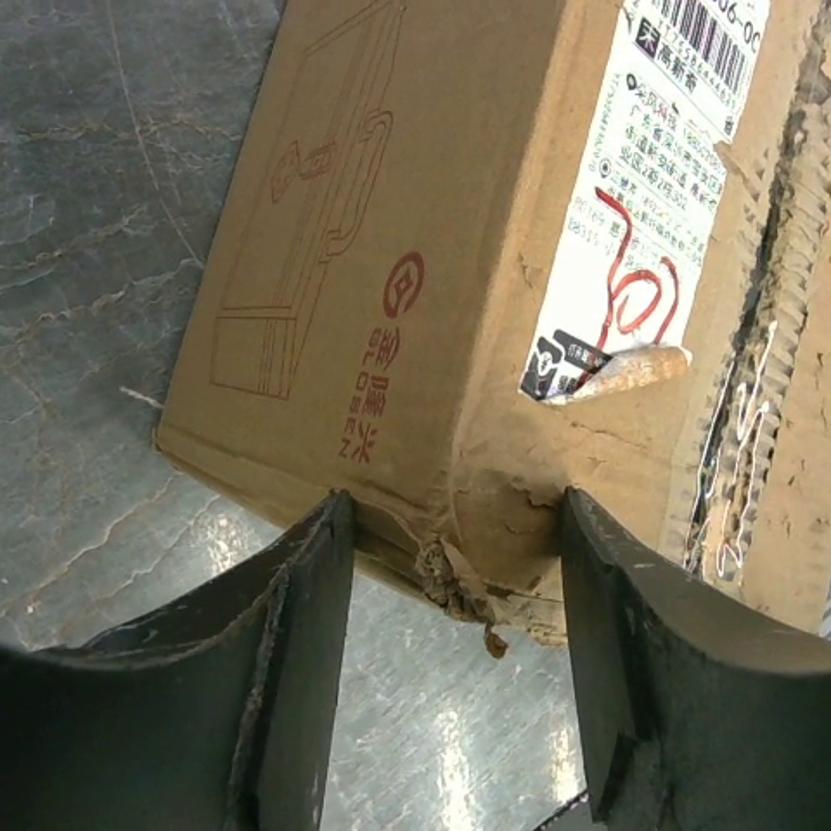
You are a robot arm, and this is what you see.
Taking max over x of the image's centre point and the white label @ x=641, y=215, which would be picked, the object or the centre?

the object

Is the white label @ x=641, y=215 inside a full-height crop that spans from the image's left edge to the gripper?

no

